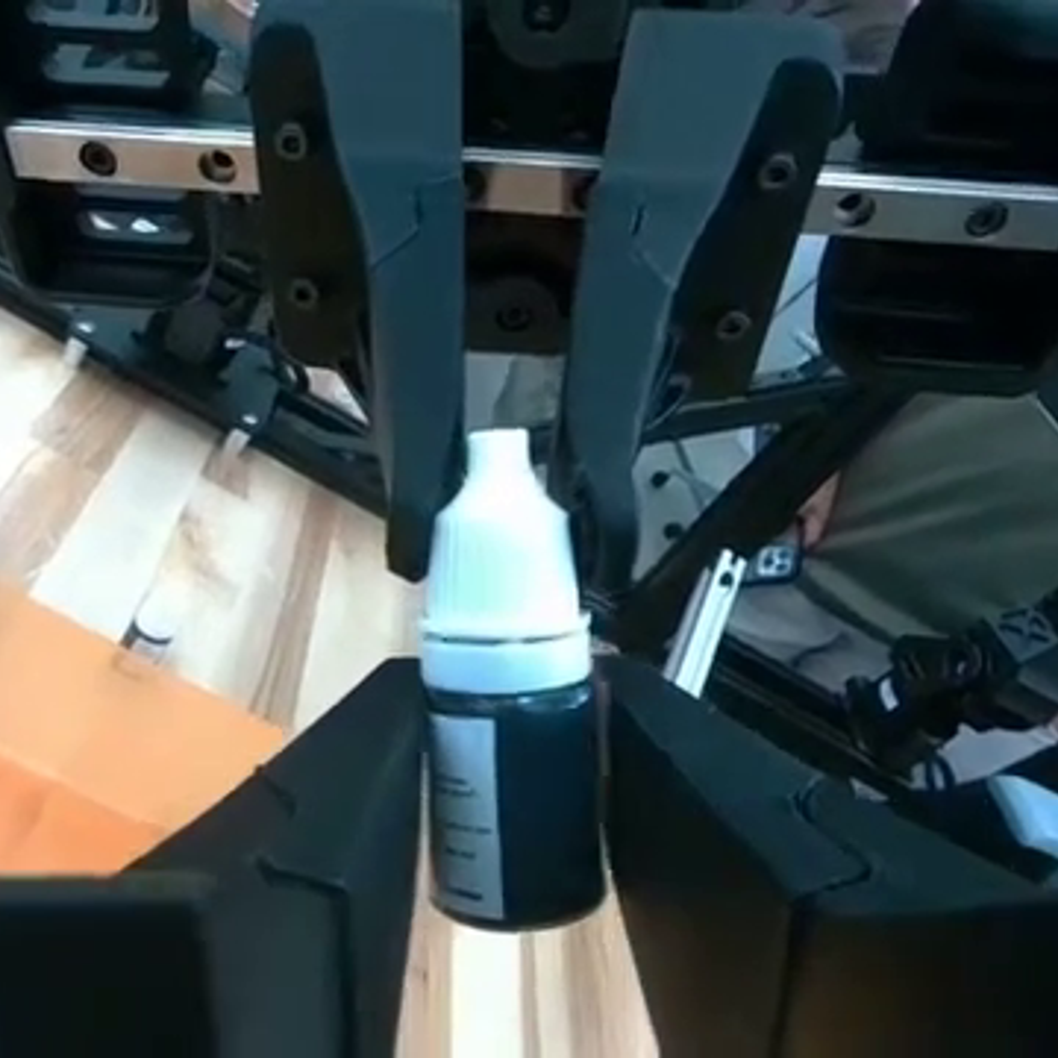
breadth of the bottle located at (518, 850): 1.6 centimetres
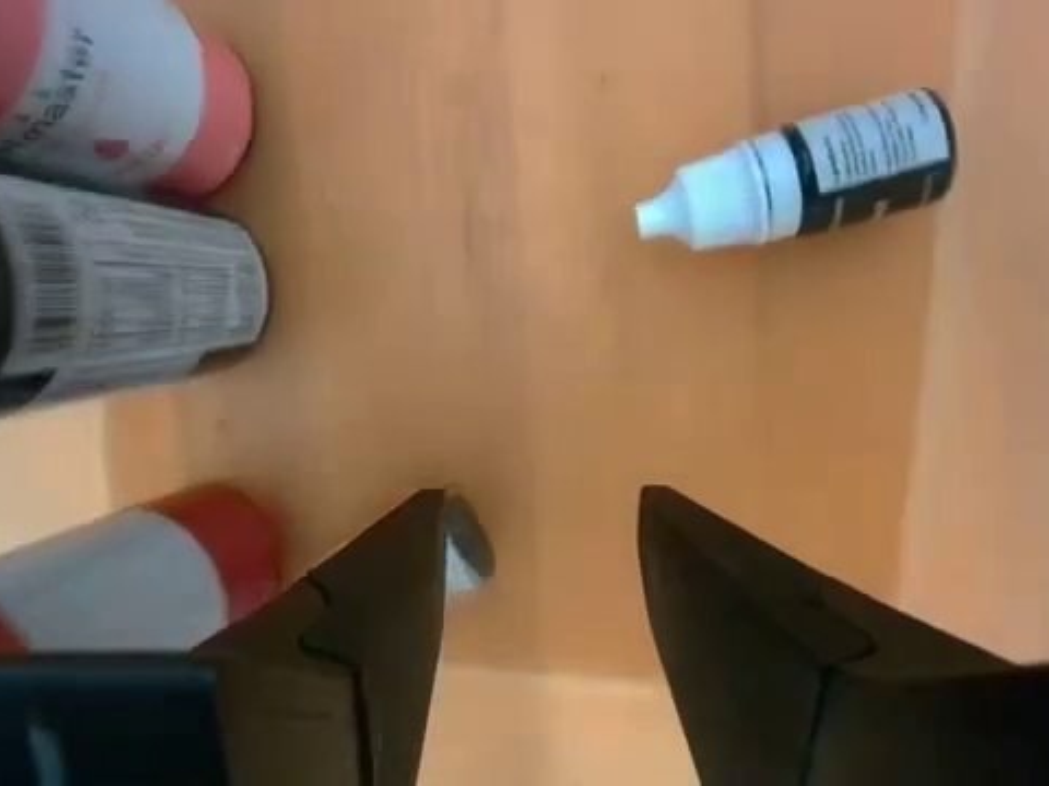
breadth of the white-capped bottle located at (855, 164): 1.7 centimetres
